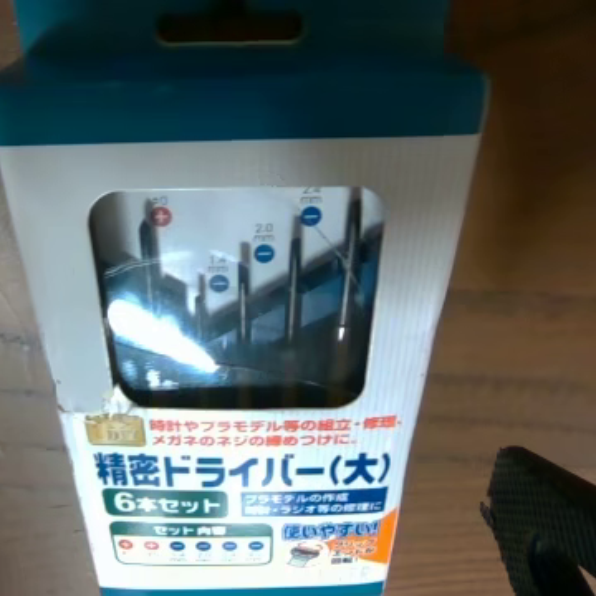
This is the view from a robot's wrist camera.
[INFO] sensor-to-screwdriver pack near (237, 139) distance: 3 inches
[INFO] the screwdriver pack near (237, 139) vertical offset from gripper line, gripper frame: 2 inches up
